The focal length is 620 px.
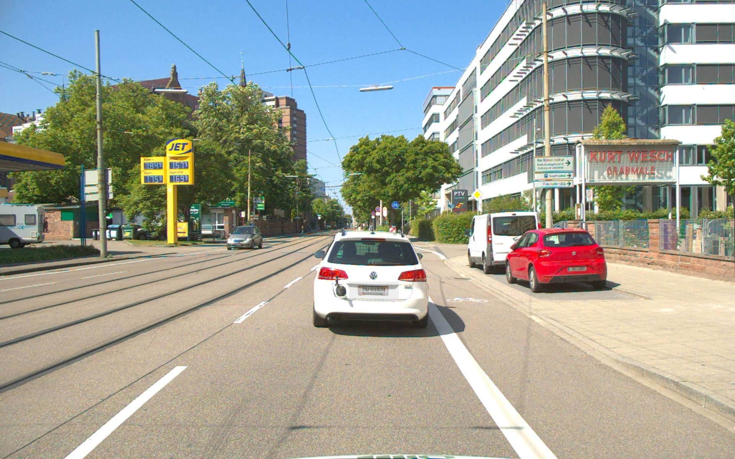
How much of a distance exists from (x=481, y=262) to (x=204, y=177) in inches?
1707

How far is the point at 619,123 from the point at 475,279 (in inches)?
1183

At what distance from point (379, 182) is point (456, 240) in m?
11.0

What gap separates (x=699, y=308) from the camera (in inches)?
407

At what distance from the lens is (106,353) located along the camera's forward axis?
24.7 feet

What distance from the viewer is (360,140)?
55505 mm

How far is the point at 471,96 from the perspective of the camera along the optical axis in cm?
7516

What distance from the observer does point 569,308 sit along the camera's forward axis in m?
11.4

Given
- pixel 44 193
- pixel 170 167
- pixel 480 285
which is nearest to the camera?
pixel 480 285

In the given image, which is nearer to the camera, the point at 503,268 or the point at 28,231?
the point at 503,268

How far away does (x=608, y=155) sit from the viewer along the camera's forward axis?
26.6 metres

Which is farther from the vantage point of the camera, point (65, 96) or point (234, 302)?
point (65, 96)

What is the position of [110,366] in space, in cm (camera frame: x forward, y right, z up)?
(672, -287, -146)

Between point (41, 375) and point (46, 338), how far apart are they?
2.42 meters

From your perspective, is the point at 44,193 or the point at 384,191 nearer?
the point at 384,191

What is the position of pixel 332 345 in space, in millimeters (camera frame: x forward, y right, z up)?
(7885, -517, -1457)

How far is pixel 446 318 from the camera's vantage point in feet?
33.7

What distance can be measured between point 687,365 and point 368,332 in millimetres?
4112

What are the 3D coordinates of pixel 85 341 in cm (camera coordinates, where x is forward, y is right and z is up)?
(833, -388, -149)

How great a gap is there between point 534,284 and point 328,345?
8.52 meters

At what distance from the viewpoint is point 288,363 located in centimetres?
675

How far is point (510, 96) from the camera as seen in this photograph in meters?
58.3

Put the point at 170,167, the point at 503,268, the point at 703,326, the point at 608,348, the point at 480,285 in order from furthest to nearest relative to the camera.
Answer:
the point at 170,167 → the point at 503,268 → the point at 480,285 → the point at 703,326 → the point at 608,348
